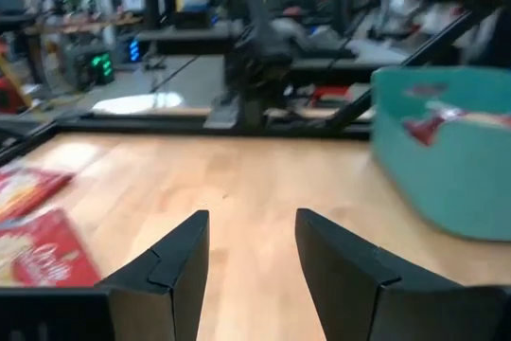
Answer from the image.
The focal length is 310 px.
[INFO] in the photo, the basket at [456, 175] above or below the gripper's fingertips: above
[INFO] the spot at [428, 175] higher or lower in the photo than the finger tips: higher
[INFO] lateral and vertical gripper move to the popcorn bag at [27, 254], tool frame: left: 18 centimetres, down: 10 centimetres
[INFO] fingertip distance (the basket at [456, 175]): 25 centimetres
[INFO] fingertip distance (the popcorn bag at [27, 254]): 25 centimetres
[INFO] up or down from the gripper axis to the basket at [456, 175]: down
